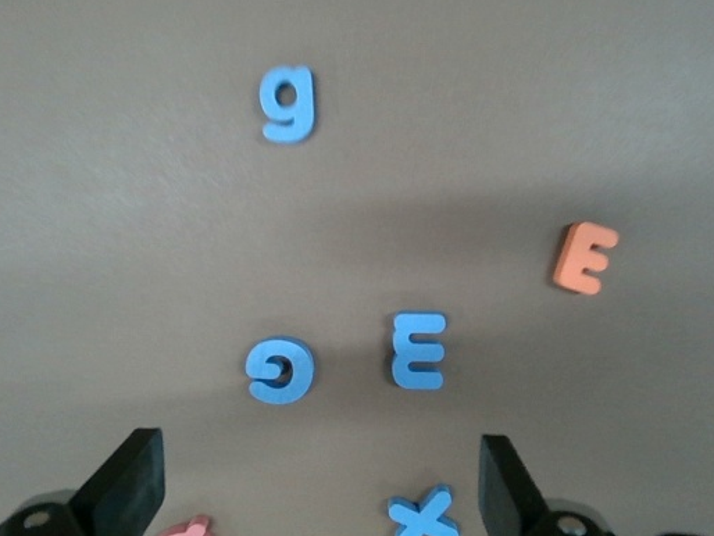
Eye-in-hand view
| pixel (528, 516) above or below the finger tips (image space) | Below |
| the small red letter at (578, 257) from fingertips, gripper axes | 11 cm to the right; 5 cm up; 9 cm forward |
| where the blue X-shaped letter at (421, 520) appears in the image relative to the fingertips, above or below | Below |
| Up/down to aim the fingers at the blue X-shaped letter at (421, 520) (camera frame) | Down |
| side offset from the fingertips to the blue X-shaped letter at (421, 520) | 4 cm to the right |
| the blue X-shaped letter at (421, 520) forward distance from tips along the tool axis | 9 cm |
